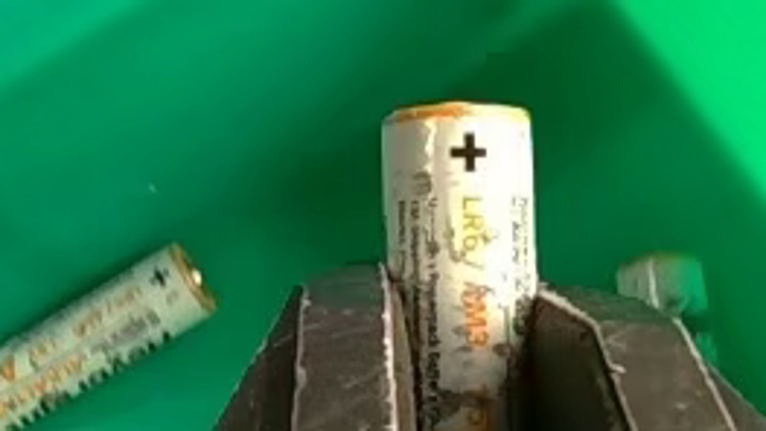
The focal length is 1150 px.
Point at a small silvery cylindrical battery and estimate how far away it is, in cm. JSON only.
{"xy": [155, 298], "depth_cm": 20.7}
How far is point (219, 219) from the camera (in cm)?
21.7
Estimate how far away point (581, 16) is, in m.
0.216
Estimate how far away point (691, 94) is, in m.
0.210
